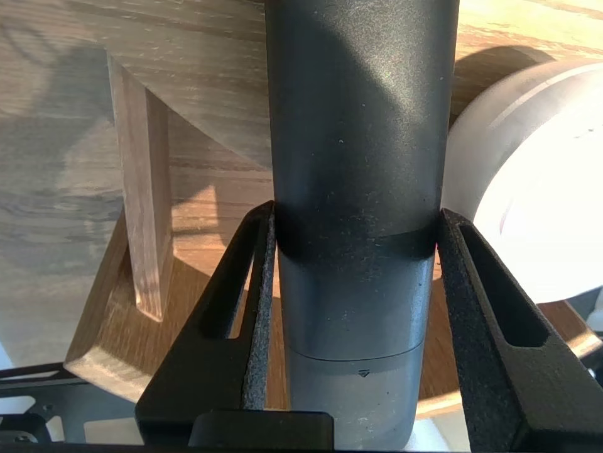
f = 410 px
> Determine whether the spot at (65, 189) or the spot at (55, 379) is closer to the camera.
It looks like the spot at (55, 379) is nearer.
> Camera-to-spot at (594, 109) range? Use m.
Maybe 0.103 m.
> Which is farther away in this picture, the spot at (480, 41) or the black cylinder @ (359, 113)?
The spot at (480, 41), by depth.
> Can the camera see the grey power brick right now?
Nope
